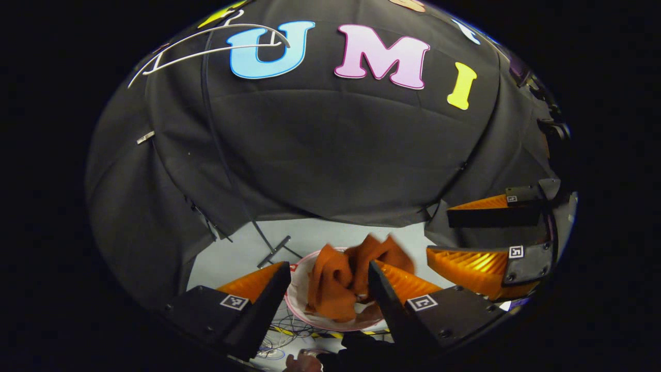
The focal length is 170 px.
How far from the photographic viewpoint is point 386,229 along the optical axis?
122.4 centimetres

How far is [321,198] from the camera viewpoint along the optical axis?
984mm

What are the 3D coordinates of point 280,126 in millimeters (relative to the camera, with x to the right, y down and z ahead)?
(-202, -289, 599)

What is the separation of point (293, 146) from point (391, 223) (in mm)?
977

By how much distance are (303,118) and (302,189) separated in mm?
464

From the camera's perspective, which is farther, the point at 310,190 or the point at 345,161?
the point at 310,190

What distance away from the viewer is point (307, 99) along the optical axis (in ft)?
1.66

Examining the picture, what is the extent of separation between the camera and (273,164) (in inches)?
30.38

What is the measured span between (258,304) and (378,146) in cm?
71.9

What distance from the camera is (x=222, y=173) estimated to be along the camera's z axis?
80.5cm

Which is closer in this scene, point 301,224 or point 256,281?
point 256,281

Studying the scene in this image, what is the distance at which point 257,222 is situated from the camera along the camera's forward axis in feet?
4.02

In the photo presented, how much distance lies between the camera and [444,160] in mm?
719

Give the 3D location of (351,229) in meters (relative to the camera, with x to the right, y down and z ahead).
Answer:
(0.159, 0.342, 1.212)

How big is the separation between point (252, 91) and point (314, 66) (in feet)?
0.82

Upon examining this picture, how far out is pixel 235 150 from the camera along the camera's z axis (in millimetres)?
696

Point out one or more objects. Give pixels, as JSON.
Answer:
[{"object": "clothes", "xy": [340, 279]}, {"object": "laundry hamper", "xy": [296, 302]}]

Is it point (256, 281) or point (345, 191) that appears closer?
point (256, 281)
